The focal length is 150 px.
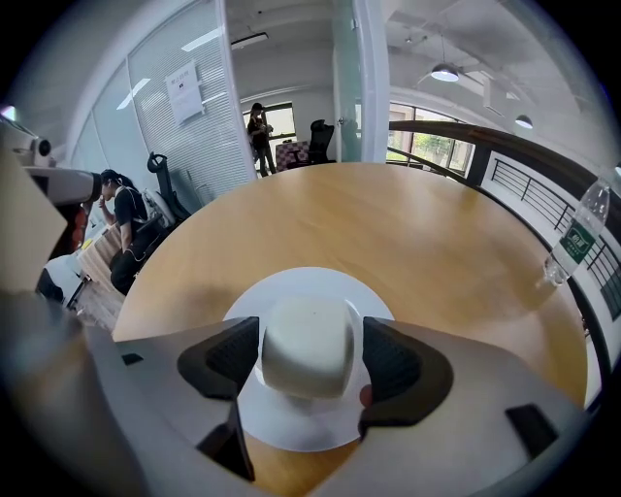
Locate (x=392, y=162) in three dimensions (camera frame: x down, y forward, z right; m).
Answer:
(-2.483, 3.628, 2.467)

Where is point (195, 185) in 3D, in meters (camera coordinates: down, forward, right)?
(-0.589, 1.148, -1.094)

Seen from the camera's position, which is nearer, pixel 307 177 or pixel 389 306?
pixel 389 306

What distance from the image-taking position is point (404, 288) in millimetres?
133

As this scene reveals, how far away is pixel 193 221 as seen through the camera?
323mm

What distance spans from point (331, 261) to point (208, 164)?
1443 millimetres

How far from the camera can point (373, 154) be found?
3.024ft

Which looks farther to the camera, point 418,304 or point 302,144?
point 302,144

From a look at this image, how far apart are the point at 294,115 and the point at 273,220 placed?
13.587 ft

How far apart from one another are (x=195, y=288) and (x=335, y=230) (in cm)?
21.4

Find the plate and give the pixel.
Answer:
(291, 287)

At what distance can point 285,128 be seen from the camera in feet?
10.49

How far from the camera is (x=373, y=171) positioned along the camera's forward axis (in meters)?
0.47

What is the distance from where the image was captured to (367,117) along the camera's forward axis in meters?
0.77

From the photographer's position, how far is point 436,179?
0.40m

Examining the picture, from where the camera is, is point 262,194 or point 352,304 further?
point 262,194

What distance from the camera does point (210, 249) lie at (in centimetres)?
22.0

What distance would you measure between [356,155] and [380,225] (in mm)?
1172
